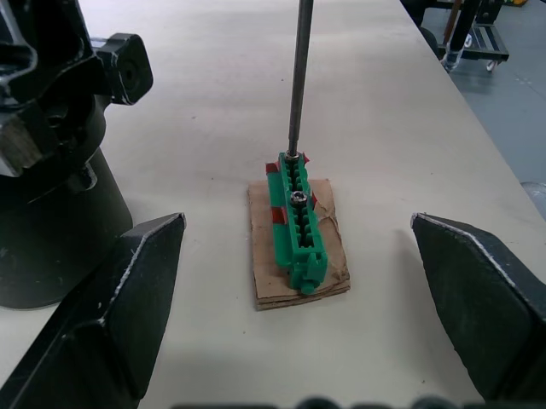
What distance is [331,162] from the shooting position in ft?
0.434

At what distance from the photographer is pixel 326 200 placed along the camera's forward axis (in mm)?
113

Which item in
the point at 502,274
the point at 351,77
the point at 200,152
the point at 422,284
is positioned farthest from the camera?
the point at 351,77

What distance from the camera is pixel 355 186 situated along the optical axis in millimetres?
123

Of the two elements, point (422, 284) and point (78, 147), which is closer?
point (78, 147)

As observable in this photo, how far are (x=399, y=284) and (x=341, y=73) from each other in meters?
0.131

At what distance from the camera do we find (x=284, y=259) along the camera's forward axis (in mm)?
90

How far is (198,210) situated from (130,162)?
0.040 metres

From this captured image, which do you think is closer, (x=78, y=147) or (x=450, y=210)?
(x=78, y=147)

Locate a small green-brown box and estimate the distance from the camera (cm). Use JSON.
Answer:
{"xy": [297, 224], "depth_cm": 9.4}

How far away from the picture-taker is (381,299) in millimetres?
91

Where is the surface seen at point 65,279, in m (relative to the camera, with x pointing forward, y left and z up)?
(0.088, 0.055, -0.022)

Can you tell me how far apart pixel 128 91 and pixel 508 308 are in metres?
0.087

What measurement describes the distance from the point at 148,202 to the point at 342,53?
154mm

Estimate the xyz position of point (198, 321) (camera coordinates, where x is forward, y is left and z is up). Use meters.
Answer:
(0.087, 0.019, -0.033)

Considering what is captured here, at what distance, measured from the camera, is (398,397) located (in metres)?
0.074

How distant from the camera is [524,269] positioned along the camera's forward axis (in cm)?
6.5

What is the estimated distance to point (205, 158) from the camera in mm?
134
